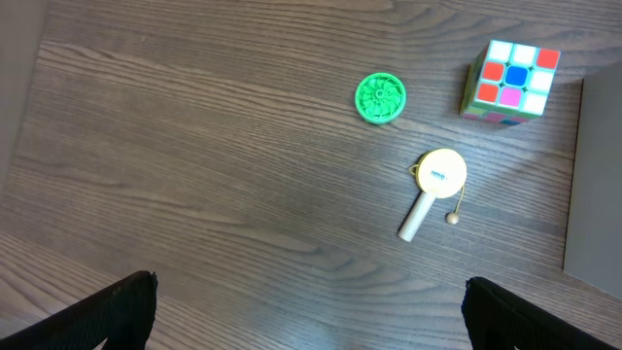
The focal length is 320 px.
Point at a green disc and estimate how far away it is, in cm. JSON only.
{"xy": [380, 97], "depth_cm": 32.3}
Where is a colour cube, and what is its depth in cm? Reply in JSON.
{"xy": [511, 82], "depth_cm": 26.7}
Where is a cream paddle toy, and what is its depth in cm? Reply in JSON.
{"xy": [434, 185], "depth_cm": 31.6}
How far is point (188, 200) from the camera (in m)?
0.390
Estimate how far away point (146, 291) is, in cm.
9.0
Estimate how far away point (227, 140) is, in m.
0.380
